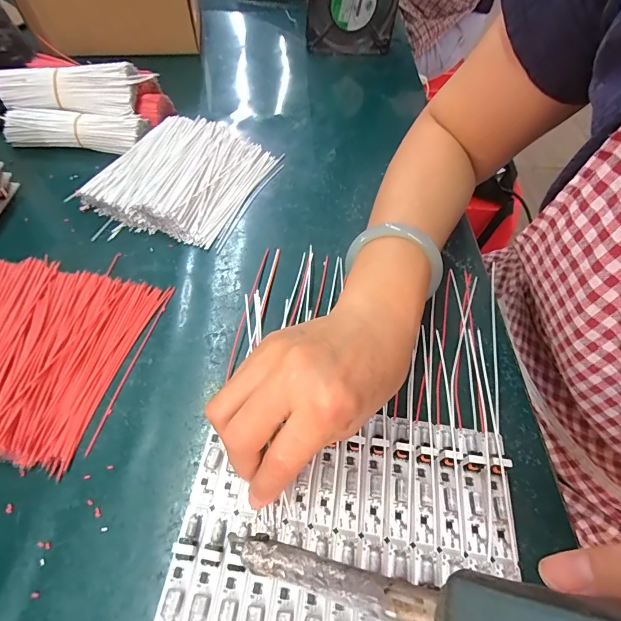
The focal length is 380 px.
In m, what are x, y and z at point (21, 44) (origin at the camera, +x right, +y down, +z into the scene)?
(-0.358, -0.328, 0.464)

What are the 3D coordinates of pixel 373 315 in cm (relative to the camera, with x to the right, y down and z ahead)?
(3.6, 0.3, 22.3)

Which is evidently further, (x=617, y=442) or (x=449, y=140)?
(x=449, y=140)

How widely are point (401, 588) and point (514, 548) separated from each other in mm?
138

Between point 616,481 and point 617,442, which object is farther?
point 616,481

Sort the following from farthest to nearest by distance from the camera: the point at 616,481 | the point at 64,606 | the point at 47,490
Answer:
the point at 616,481
the point at 47,490
the point at 64,606

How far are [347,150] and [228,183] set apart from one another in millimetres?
152

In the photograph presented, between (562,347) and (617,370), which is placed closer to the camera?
(617,370)

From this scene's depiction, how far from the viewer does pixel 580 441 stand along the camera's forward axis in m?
0.287

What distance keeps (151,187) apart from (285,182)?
0.441ft

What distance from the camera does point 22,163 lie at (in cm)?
40.0

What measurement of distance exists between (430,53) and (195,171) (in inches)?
35.29

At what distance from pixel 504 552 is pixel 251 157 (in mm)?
402

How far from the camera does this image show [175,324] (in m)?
0.296

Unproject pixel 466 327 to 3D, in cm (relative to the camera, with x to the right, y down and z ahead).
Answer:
(12.2, 1.4, 30.1)

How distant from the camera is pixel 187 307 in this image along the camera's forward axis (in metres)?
0.304

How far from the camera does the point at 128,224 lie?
1.149 feet

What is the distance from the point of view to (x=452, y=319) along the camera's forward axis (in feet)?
1.003

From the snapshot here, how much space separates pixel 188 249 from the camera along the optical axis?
1.124ft

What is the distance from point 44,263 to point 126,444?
6.52 inches

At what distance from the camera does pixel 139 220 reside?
346 mm

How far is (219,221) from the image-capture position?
1.176 feet

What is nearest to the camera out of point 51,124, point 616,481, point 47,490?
point 47,490
